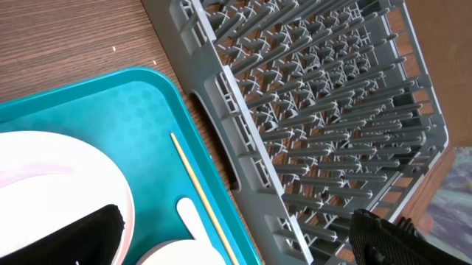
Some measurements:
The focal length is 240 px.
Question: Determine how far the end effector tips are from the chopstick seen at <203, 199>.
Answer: ~24.3 centimetres

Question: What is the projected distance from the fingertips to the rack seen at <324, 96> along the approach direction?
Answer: ~36.4 centimetres

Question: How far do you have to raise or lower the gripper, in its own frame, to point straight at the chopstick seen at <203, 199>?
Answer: Down: 15.3 centimetres

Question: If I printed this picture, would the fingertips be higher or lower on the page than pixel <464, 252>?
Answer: Higher

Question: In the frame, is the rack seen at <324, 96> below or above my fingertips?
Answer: Above

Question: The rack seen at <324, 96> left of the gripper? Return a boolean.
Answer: False

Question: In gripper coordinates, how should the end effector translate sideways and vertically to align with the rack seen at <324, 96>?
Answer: Right: 16.5 centimetres, down: 6.4 centimetres

